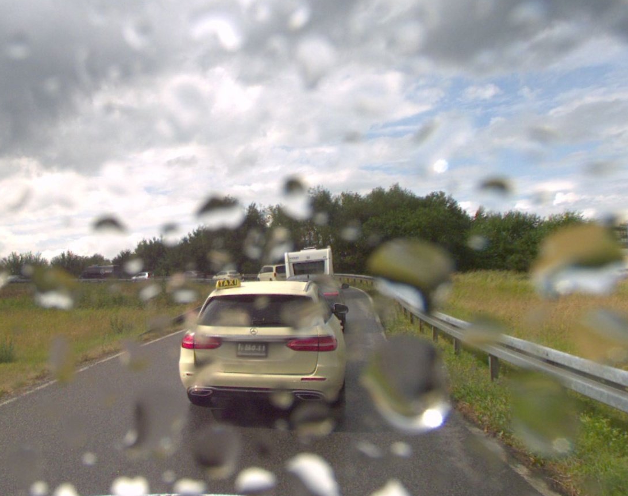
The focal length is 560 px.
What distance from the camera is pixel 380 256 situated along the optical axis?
74.5m

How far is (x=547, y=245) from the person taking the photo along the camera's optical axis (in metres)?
71.9

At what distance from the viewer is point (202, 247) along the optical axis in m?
78.6

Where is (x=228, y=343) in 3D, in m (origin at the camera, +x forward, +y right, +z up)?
(5.56, -0.87, -0.95)

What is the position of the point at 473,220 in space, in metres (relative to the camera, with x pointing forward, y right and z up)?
(87.07, 20.53, 3.48)

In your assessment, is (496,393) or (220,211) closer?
(496,393)

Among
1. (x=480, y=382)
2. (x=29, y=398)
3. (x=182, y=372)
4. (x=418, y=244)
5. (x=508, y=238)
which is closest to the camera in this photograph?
(x=182, y=372)

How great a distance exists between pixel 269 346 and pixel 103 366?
4681 mm

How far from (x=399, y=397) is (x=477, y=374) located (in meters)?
1.61

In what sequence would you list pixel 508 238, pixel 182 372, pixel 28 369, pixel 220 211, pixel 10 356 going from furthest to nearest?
pixel 220 211 > pixel 508 238 > pixel 10 356 > pixel 28 369 > pixel 182 372

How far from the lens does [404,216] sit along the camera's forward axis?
2761 inches

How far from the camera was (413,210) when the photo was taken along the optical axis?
68828 mm

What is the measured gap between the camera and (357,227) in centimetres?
7158

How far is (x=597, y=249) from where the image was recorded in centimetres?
6967

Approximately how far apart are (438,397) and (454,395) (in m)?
0.25

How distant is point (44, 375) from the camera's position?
8.21m

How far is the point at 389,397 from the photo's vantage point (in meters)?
7.24

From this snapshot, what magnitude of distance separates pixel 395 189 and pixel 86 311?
63075 millimetres

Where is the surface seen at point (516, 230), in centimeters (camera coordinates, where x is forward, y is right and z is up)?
(7433, 2209, 182)

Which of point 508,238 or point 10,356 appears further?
point 508,238

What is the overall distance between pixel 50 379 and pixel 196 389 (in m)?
3.54

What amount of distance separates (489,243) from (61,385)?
219 feet

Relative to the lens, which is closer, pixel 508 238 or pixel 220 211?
pixel 508 238
